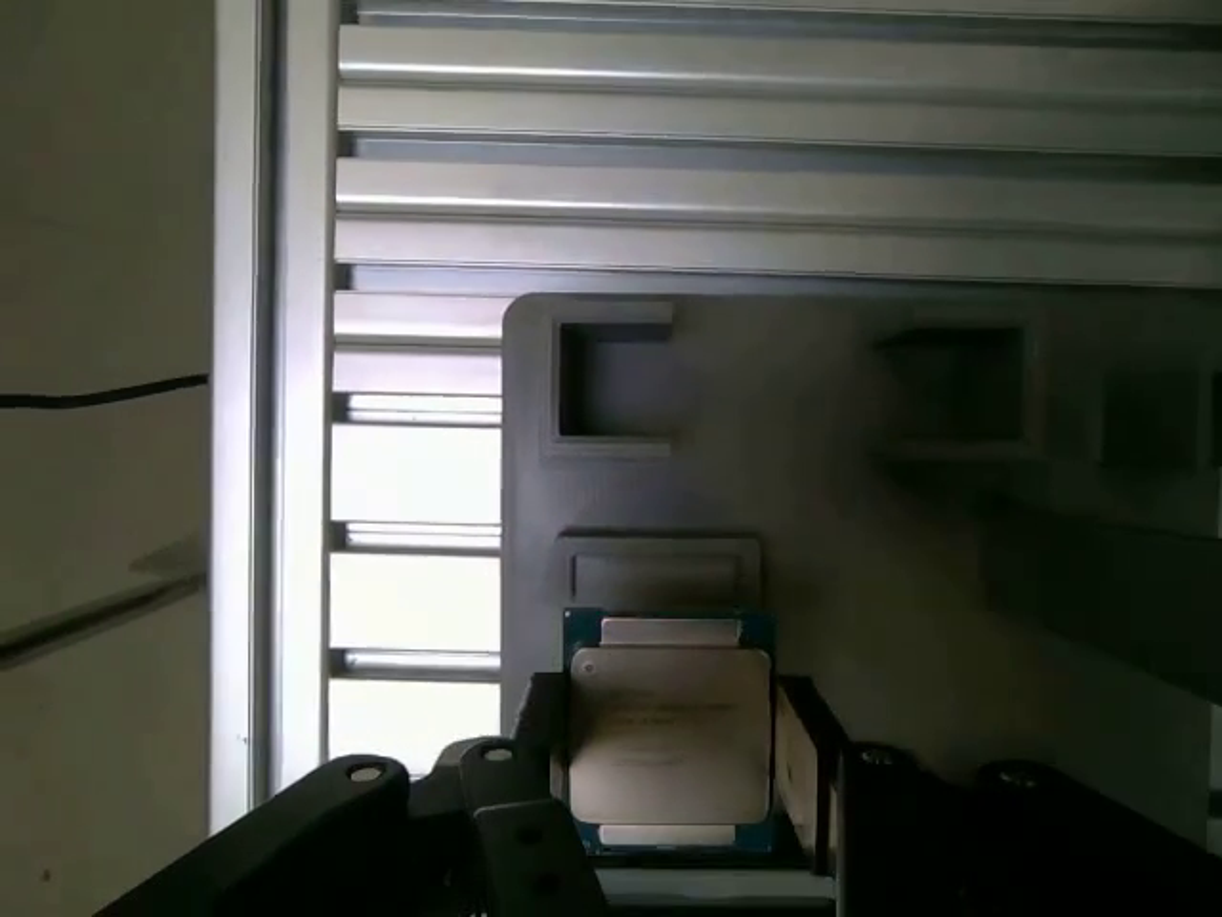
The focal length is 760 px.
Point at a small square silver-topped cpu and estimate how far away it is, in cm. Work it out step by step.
Pixel: (673, 721)
Opposite edges: (670, 646), (670, 824)
Apparent size = 824 - 646 = 178 px
Actual size: about 3.8 cm
Depth = focal length * actual size / apparent size = 760 * 3.8 / 178 = 16.2 cm
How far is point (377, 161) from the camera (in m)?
0.23
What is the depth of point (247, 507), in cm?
23.1
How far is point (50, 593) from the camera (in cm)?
105.7
